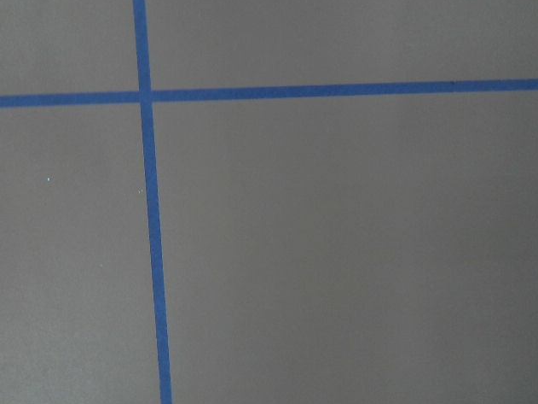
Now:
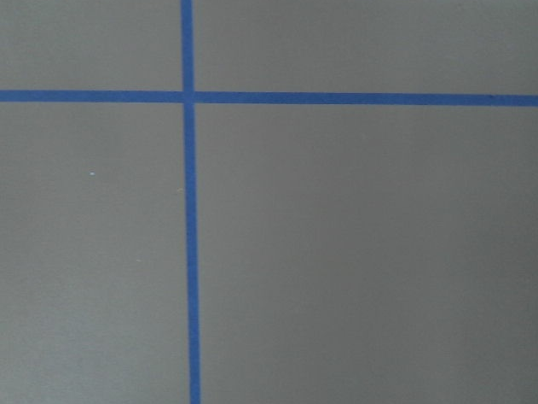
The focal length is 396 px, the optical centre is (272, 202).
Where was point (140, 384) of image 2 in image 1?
[109, 391]
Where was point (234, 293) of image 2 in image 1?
[201, 294]
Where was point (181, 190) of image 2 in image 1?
[142, 191]
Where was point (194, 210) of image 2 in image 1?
[157, 212]
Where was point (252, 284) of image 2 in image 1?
[219, 285]
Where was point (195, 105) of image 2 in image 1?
[153, 104]
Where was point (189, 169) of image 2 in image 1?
[149, 170]
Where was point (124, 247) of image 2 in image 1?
[86, 252]
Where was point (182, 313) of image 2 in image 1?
[148, 316]
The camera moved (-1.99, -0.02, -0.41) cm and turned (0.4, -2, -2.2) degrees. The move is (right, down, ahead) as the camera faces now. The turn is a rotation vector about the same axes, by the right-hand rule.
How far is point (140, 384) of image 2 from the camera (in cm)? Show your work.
In image 1: (109, 391)
Lens distortion: small
Corrected for the turn = (109, 391) rotated by (-0.4, 2, 2.2) degrees = (117, 386)
Shift in x = 117 - 140 = -23 px
Pixels from centre = 117 - 272 = -155 px
Depth = (focal length * move right - pixels from centre * move ahead) / shift = (396 * (-1.99) - (-155) * (-0.41)) / (-23) = (-788.04 - 63.55) / (-23) = -851.59 / (-23) = 37.0 cm
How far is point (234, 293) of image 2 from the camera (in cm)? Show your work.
In image 1: (201, 294)
Lens distortion: small
Corrected for the turn = (201, 294) rotated by (-0.4, 2, 2.2) degrees = (212, 294)
Shift in x = 212 - 234 = -22 px
Pixels from centre = 212 - 272 = -60 px
Depth = (focal length * move right - pixels from centre * move ahead) / shift = (396 * (-1.99) - (-60) * (-0.41)) / (-22) = (-788.04 - 24.6) / (-22) = -812.64 / (-22) = 36.9 cm
